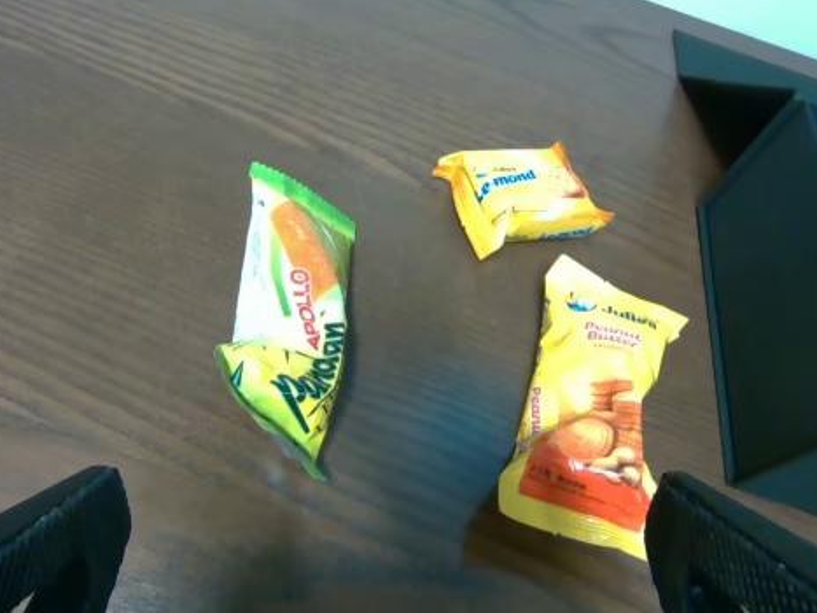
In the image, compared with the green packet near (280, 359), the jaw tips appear lower.
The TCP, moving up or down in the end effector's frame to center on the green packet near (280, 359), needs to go 3.3 cm down.
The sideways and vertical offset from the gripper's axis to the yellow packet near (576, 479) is 6.8 cm right and 7.2 cm down.
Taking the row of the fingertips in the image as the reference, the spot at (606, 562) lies below it.
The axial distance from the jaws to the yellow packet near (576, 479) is 8.0 cm.
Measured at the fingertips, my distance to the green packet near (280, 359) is 10.8 cm.
